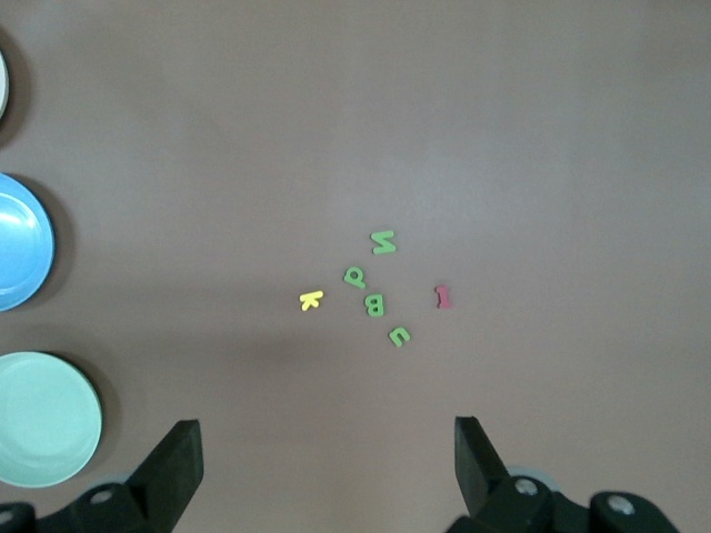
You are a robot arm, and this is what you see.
> Does the point at <166, 364> lie beyond 400 mm of the camera? True or false?
True.
> Less than 290 mm between the lens and the point at <3, 230>? True or false?
False.
> depth from camera for the point at <470, 308>
Around 617 mm.
> What's the z-distance of the point at <318, 355> from the camera?
Around 623 mm.
> how far is it the point at <3, 230> to the point at <318, 355>
Around 475 mm.
> Tell me how far into the scene the point at <52, 122> sits, measured from the camera.
Around 595 mm.
> please estimate depth for the point at <566, 230>
Around 606 mm.
> How far do you reckon the point at <224, 102> is from the point at <470, 308>?
Around 450 mm.
